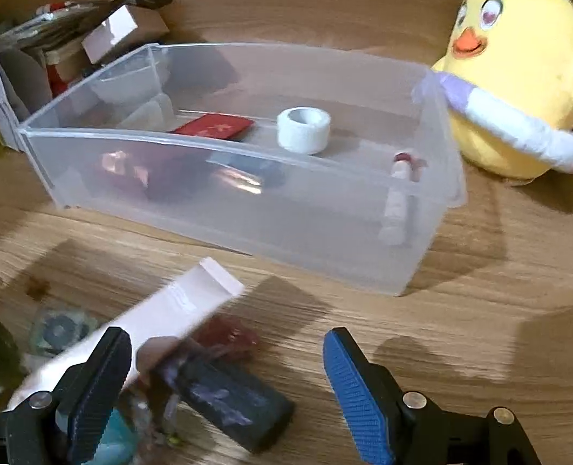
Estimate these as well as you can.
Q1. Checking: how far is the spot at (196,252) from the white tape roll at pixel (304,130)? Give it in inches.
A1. 4.8 inches

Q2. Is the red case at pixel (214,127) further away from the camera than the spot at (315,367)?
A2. Yes

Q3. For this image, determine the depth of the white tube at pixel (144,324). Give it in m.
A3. 0.124 metres

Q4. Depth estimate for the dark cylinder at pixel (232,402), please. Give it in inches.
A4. 4.3 inches

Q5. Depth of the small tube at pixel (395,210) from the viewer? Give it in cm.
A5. 12.8 centimetres

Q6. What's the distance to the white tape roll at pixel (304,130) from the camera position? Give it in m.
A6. 0.240 metres

